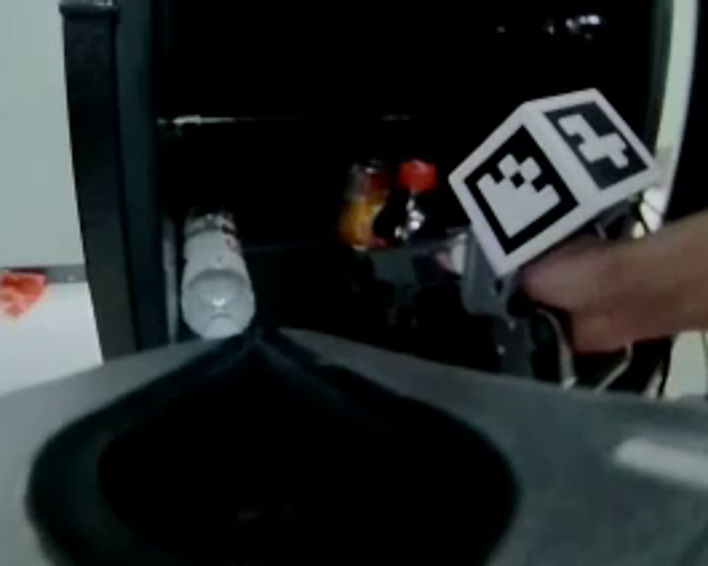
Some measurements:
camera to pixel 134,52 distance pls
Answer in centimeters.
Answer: Approximately 11.3 cm.
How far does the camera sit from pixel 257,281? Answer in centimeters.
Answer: I'd say 45.1 cm.
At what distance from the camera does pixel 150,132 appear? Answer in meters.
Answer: Roughly 0.132 m from the viewpoint.
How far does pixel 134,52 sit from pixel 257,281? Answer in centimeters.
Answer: About 34.9 cm, straight-line.
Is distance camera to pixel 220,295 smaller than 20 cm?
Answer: No.
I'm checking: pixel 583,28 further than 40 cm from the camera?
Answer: No.
